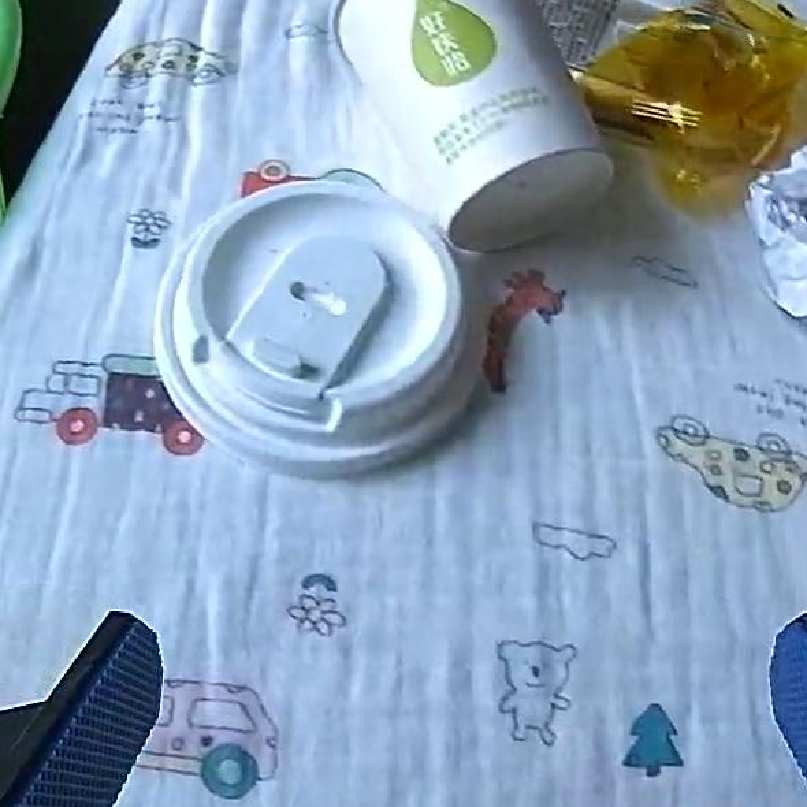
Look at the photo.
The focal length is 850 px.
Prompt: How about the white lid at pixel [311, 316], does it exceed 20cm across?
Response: Nope

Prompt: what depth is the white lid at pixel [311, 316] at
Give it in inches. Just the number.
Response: 8.5

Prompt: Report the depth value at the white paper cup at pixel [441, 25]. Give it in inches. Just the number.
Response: 8.8

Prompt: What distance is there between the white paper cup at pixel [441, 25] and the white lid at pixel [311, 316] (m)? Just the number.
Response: 0.090

